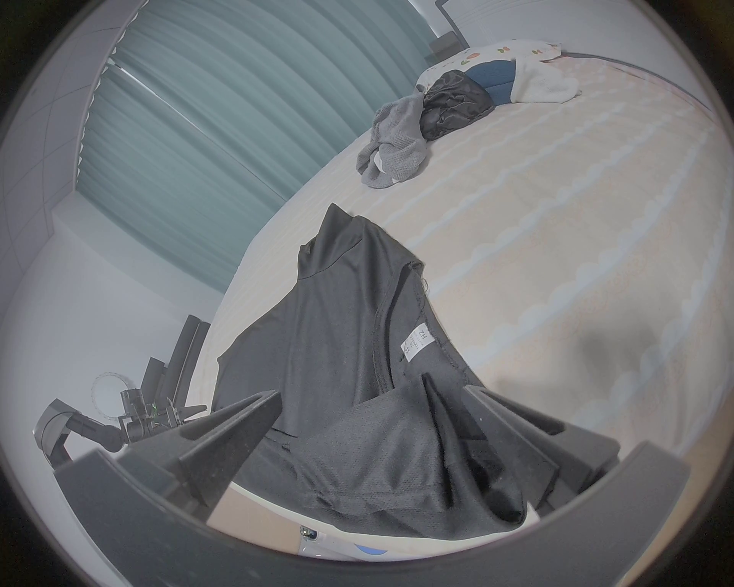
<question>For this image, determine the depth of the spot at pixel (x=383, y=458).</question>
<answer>11.9 centimeters</answer>
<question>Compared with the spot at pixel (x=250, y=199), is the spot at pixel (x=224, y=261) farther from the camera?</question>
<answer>yes</answer>
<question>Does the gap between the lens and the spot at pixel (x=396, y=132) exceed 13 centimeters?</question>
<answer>yes</answer>
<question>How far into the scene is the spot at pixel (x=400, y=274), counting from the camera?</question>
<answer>21.2 centimeters</answer>
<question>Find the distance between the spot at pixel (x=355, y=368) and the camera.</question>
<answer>19.1 centimeters</answer>
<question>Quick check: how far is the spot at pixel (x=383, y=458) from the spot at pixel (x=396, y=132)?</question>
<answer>45.0 centimeters</answer>
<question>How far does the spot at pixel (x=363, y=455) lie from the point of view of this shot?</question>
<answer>13.0 centimeters</answer>
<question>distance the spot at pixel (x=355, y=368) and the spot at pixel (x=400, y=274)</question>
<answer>10.8 centimeters</answer>
